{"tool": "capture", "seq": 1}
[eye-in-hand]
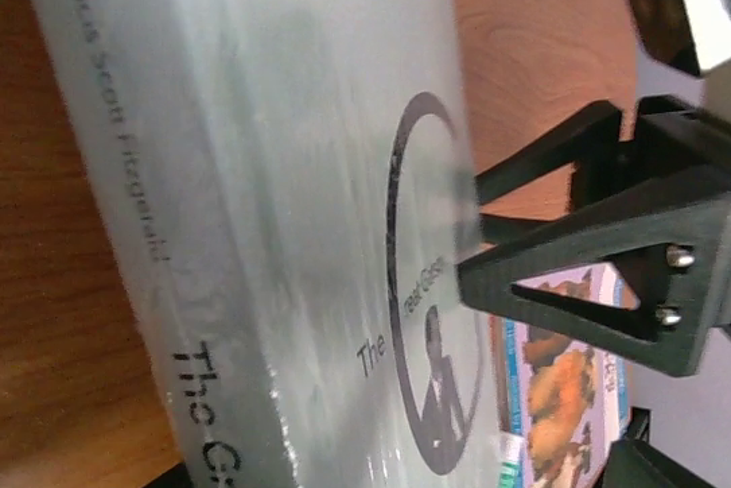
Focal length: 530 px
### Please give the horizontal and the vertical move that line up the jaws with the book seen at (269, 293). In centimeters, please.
2.0 cm left and 4.2 cm up should do it.

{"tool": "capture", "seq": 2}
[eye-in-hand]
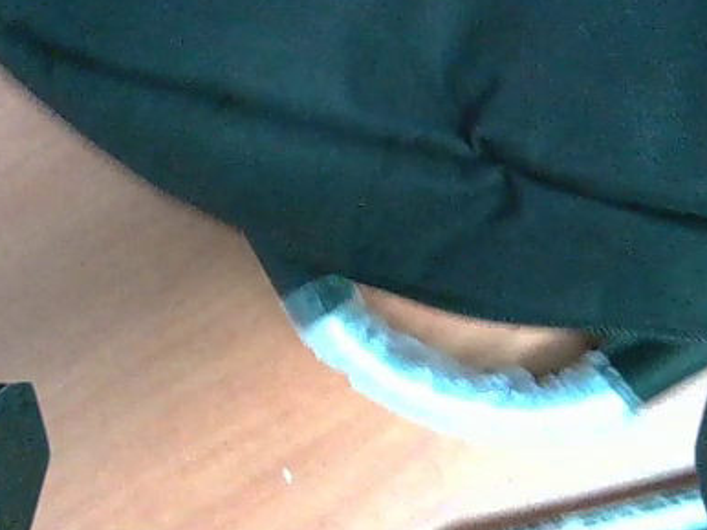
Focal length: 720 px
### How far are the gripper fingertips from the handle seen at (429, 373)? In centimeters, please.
About 13.4 cm straight-line.

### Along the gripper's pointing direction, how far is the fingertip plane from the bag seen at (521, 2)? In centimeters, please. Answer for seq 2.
9.4 cm.

